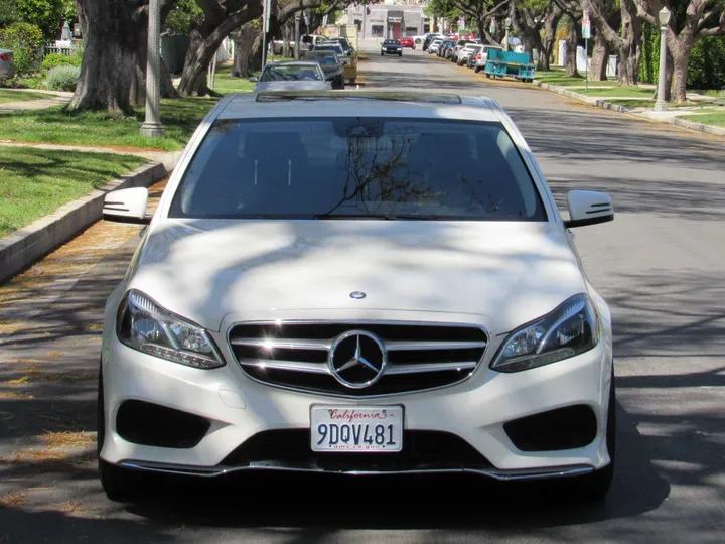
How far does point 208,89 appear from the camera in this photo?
120 ft

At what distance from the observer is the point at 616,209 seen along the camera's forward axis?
14898 millimetres

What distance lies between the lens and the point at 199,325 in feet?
14.4

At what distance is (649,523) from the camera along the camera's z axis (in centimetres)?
464

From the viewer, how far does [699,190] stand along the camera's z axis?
17109 millimetres

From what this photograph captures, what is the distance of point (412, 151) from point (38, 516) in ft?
8.25

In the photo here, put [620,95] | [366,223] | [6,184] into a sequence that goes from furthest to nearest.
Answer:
[620,95], [6,184], [366,223]

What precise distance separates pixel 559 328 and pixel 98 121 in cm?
2030

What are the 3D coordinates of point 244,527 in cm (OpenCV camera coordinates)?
(-44, 95, 454)

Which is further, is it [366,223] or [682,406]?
[682,406]

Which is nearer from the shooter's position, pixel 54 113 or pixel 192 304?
pixel 192 304

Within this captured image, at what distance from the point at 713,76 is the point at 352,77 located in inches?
595

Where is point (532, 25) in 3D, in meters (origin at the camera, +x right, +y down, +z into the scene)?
(10.41, -15.11, 74.56)

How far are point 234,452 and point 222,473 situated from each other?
0.32ft

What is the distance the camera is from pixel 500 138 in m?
6.10

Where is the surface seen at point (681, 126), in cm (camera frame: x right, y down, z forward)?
(847, -387, 3231)

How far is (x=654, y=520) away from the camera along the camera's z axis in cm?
467

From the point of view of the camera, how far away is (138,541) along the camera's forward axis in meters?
4.39

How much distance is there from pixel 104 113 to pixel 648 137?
12.1 m

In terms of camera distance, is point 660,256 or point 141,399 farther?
point 660,256

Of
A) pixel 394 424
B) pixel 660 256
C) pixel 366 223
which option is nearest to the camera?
pixel 394 424

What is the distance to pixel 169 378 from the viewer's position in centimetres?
435

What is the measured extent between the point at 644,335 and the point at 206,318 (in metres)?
4.43
